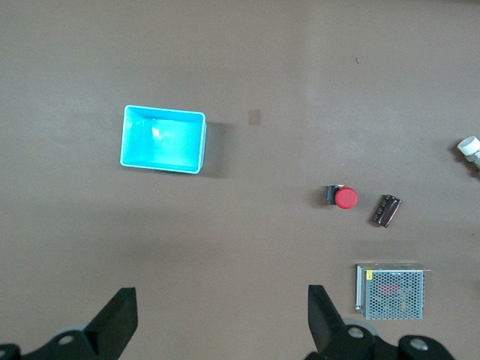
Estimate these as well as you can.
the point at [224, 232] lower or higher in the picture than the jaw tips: Higher.
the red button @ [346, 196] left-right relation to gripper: Right.
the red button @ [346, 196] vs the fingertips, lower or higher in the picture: Higher.
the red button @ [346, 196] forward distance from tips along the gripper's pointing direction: 342 mm.
